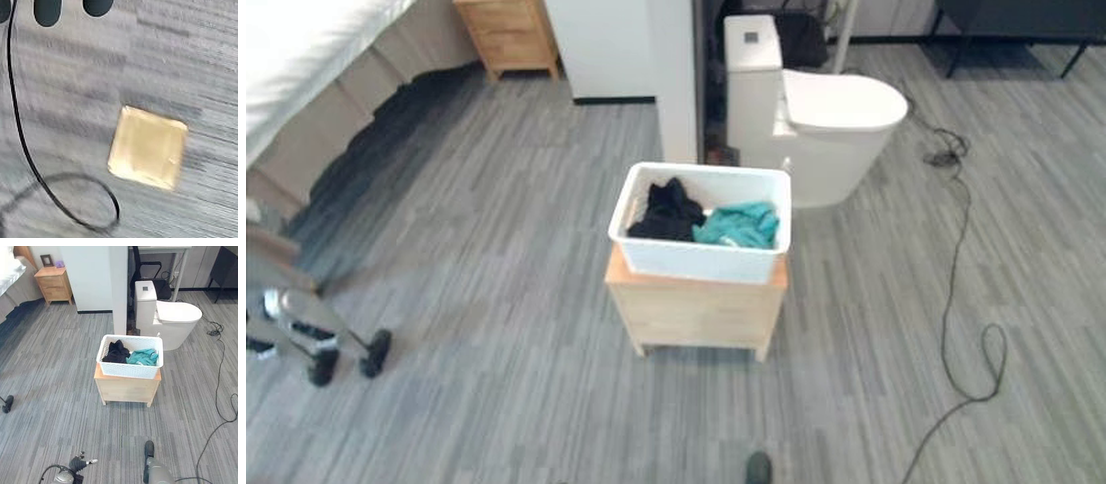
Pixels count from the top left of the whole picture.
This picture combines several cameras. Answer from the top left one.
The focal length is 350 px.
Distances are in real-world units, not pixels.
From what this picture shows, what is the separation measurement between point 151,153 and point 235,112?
5.88 inches

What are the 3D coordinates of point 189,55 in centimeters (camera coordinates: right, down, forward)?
(10.7, -10.2, 61.7)

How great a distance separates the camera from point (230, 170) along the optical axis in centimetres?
63.9

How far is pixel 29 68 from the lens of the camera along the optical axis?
53.3 centimetres

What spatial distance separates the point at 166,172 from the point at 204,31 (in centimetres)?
23.2

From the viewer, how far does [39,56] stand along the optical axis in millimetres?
538

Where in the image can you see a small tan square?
(148, 147)

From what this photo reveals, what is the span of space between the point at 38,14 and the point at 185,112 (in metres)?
0.456

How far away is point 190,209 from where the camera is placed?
0.620 m

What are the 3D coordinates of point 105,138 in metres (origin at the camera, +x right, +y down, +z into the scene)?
(-0.023, 0.031, 0.574)

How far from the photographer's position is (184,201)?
617mm

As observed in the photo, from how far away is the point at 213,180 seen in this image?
63.1cm

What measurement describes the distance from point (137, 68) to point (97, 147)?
0.141 metres

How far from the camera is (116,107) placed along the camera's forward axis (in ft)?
1.906

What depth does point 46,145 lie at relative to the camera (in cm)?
54.4
